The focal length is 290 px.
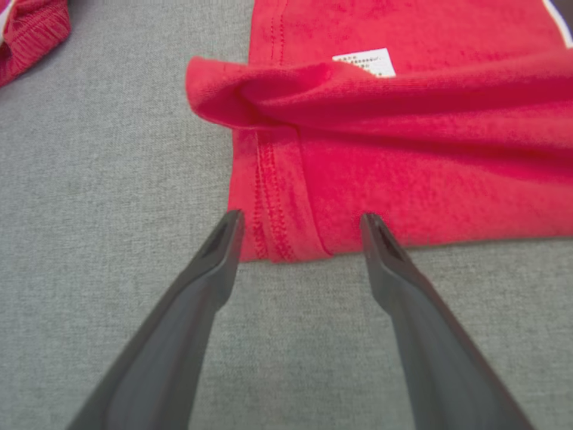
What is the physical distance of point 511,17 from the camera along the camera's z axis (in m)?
0.124

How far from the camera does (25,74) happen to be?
18.4 centimetres

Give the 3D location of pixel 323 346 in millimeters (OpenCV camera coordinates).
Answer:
(15, 52, 116)

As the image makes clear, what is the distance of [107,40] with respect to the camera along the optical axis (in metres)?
0.174

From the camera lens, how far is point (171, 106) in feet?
0.491

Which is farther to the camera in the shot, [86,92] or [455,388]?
[86,92]

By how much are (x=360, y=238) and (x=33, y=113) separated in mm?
202

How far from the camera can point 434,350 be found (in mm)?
63

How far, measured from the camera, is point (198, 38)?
159 mm

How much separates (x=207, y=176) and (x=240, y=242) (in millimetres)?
51

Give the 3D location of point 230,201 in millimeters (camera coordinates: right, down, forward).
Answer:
(-24, -6, 128)

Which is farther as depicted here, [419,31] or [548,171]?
[419,31]

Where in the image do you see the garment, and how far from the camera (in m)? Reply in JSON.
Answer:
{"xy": [449, 150], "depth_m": 0.114}

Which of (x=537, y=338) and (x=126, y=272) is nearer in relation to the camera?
(x=537, y=338)

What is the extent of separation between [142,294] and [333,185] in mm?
96

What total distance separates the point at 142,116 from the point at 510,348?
19.4 cm

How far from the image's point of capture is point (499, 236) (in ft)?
0.354

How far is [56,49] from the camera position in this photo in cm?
18.3
